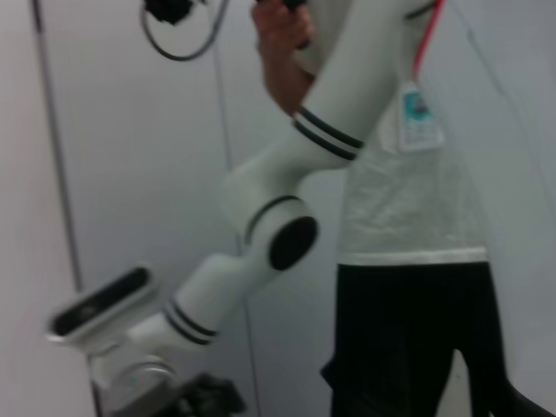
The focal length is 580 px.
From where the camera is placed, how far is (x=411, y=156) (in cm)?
86.8

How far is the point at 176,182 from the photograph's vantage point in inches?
53.79

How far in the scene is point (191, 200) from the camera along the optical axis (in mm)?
1380

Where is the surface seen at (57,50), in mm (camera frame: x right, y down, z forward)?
(-471, -339, 1261)

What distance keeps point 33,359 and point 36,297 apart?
8.6 cm

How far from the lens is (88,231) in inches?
50.83

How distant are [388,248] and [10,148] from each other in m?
0.55

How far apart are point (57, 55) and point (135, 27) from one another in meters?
0.18

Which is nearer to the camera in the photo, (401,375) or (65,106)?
(401,375)

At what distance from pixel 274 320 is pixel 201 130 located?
0.51 metres

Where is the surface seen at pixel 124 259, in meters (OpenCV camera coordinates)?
(-0.347, 0.115, 1.321)

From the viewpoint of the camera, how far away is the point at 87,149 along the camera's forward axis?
4.231 feet

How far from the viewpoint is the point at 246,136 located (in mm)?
1431

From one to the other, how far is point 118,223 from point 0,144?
561 mm

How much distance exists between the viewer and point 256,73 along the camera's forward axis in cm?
142.9

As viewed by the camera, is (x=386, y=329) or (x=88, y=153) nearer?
(x=386, y=329)

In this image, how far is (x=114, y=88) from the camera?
1.31 metres

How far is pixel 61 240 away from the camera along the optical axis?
81.0 cm

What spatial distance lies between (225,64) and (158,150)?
0.867 feet

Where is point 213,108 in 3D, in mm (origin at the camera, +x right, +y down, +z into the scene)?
(-154, -238, 1394)

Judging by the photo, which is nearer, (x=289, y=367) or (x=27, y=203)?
(x=27, y=203)
